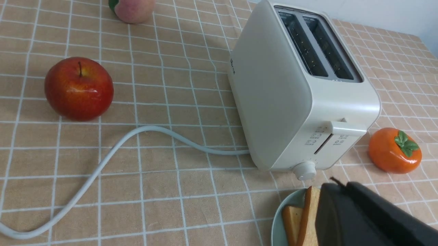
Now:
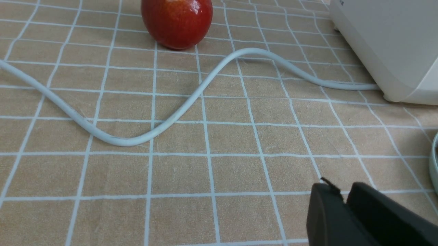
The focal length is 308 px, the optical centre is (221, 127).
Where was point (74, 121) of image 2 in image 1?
out of view
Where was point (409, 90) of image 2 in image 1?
[266, 167]
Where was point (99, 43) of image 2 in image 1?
[3, 118]
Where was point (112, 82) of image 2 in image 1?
[16, 166]
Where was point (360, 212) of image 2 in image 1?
on the gripper
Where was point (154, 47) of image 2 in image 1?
[59, 118]
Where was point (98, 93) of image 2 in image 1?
[2, 181]
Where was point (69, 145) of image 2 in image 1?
out of view
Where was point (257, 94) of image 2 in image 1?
[150, 167]
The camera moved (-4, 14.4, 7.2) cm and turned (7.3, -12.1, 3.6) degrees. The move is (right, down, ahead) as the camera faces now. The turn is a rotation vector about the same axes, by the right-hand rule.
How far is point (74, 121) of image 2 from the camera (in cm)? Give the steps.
Match in image 1: out of view, so can't triangulate
Depth ~ 25.3 cm
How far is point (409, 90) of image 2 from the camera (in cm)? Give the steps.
Match in image 1: (266, 167)
Lens distortion: small
Corrected for the turn = (266, 167) rotated by (-7.3, 12.1, -3.6) degrees = (342, 206)
Parallax in y = 206 - 90 = 116 px
Pixels from centre = 206 - 127 = 79 px
Depth = (focal length * move down - pixels from centre * move ahead) / parallax = (308 * 14.4 - 79 * 7.2) / 116 = (4435.2 - 568.8) / 116 = 3866.4 / 116 = 33.3 cm
